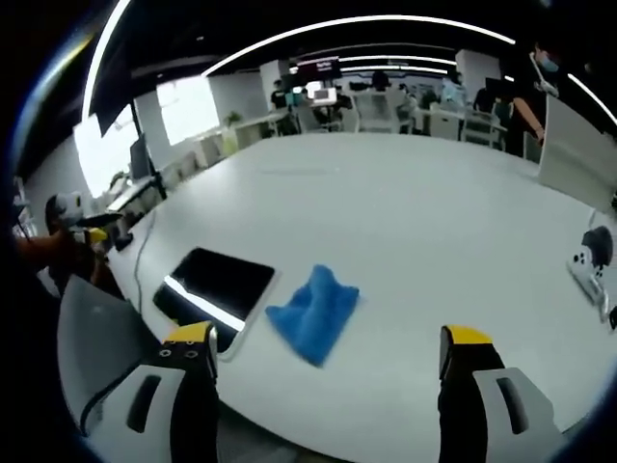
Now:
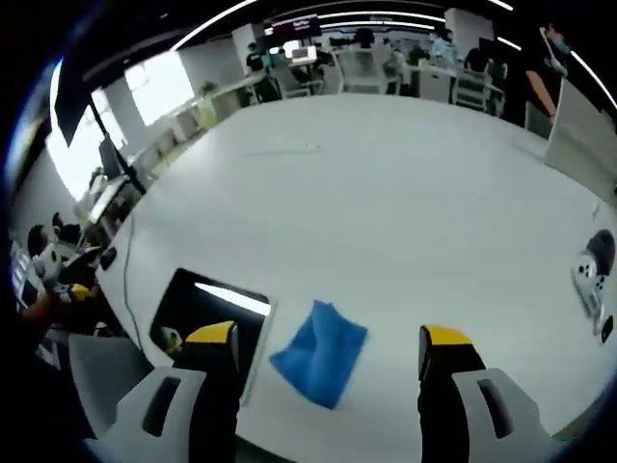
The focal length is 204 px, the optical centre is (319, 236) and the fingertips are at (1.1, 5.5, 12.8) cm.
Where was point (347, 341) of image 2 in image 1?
[338, 302]
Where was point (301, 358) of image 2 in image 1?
[294, 313]
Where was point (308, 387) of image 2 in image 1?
[298, 340]
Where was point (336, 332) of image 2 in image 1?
[329, 294]
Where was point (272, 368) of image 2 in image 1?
[267, 319]
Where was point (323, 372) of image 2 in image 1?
[313, 328]
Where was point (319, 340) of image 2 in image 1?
[314, 299]
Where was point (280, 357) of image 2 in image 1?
[275, 311]
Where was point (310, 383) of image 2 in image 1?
[300, 337]
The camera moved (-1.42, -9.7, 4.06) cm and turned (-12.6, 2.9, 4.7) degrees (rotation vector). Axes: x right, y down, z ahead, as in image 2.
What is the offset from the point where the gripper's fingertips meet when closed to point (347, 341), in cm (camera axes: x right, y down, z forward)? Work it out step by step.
Same point in image 1: (338, 302)
Lens distortion: too large to triangulate
Depth by eye ≈ 20.6 cm
Right of the camera ≈ 3.2 cm
Down from the camera ≈ 11.9 cm
From the fingertips = (right, down, depth) - fingertips = (3.2, 11.9, 20.6) - (1.1, 5.5, 12.8) = (2.1, 6.4, 7.8) cm
Would the fingertips close on that exact spot? no
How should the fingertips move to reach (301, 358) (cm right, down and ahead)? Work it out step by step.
Same point in image 1: (294, 313)
Lens distortion: too large to triangulate
Depth by eye ≈ 20.0 cm
Right of the camera ≈ -2.0 cm
Down from the camera ≈ 13.8 cm
From the fingertips = (right, down, depth) - fingertips = (-2.0, 13.8, 20.0) - (1.1, 5.5, 12.8) = (-3.1, 8.3, 7.2) cm
Would the fingertips close on that exact spot? no
